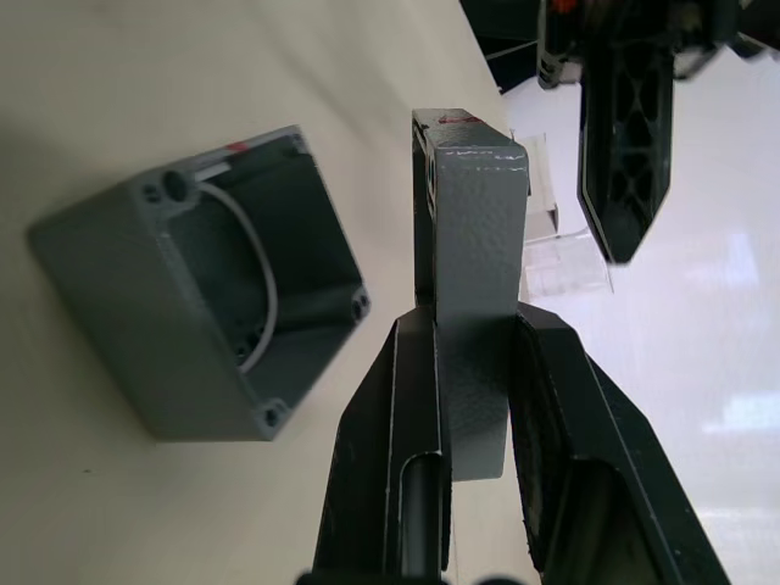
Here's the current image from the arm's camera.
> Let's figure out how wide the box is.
8.8 centimetres.
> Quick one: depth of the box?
11.2 centimetres.
